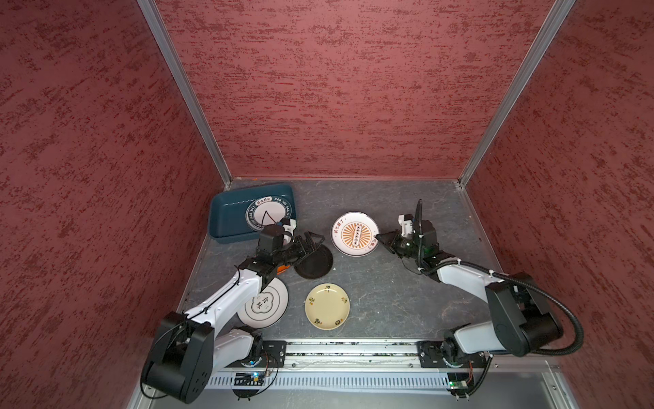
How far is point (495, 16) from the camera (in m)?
0.76
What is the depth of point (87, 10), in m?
0.56
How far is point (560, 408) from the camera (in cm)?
68.6
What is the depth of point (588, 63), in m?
0.67
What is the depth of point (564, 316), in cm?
72.4
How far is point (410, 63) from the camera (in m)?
0.86
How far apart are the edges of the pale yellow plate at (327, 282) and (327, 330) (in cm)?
15.4
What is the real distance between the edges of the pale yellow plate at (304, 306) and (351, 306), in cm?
15.8
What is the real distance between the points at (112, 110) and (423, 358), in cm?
109.4
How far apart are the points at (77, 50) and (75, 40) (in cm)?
2.1
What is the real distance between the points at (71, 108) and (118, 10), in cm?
33.2
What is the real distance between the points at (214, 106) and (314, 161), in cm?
47.1
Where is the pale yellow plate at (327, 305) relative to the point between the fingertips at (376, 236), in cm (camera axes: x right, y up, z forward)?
-17.5, -23.3, -5.1
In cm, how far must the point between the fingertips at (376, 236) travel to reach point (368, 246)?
5.0
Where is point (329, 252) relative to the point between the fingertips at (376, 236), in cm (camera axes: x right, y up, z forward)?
-17.1, -7.3, 7.5
